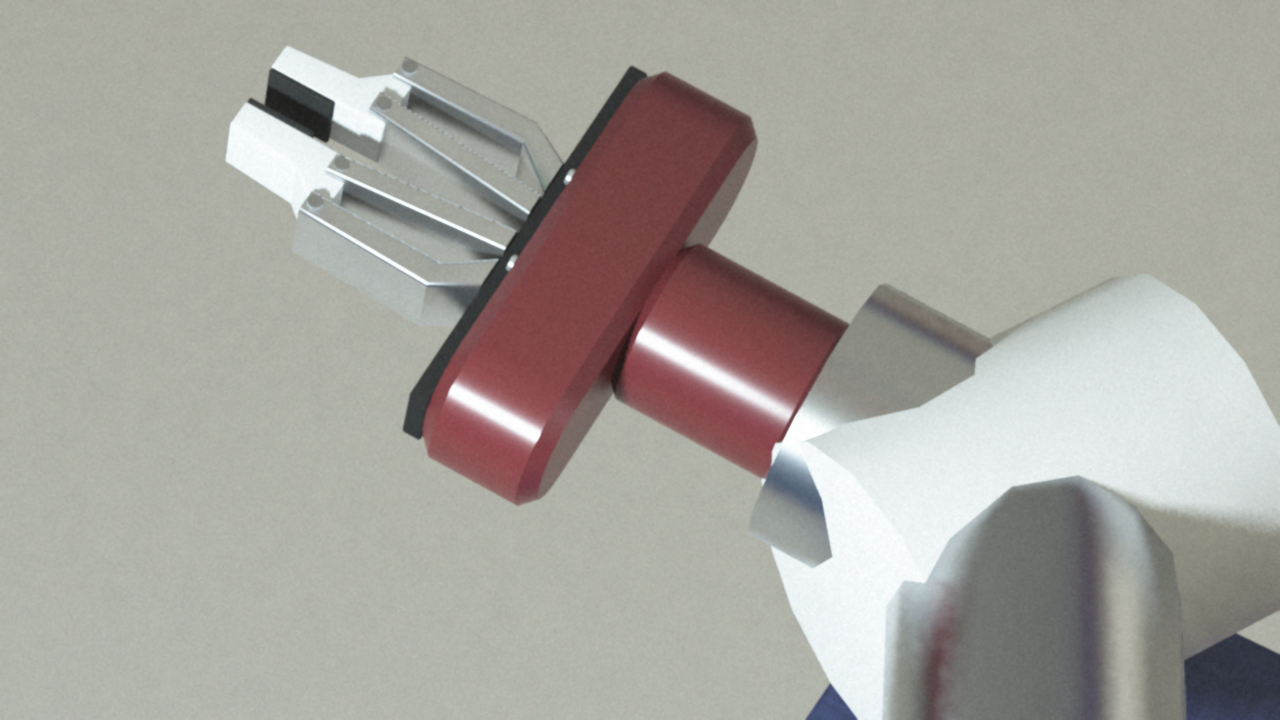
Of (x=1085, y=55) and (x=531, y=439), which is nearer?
(x=531, y=439)

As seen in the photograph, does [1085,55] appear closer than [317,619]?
No

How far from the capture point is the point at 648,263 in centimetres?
153.7

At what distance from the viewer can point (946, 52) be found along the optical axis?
2.859 metres

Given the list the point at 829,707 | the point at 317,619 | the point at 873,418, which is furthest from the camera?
the point at 317,619

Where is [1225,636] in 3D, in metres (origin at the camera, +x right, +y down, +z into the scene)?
(0.166, 0.078, 1.545)

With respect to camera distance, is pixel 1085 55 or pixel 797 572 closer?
pixel 797 572

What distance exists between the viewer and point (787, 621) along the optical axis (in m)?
2.640

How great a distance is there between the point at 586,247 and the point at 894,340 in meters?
0.092

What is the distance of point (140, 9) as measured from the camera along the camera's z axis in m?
2.863

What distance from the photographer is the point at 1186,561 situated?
150.3 cm

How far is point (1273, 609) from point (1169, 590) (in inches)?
3.01

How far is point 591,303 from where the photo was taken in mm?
1528

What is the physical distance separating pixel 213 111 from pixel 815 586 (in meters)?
1.318

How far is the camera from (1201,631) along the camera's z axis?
4.998 ft

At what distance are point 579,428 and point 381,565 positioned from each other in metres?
1.122

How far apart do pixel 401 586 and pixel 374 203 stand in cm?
110.3

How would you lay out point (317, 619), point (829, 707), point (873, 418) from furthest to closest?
point (317, 619)
point (829, 707)
point (873, 418)

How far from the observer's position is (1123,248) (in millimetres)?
2783

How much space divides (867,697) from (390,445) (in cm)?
116.6

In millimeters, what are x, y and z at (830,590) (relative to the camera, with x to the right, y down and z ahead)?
(54, 65, 1538)

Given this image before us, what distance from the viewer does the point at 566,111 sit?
2829mm

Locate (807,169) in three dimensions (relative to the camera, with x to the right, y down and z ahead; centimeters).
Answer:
(8.6, -9.8, 280.9)
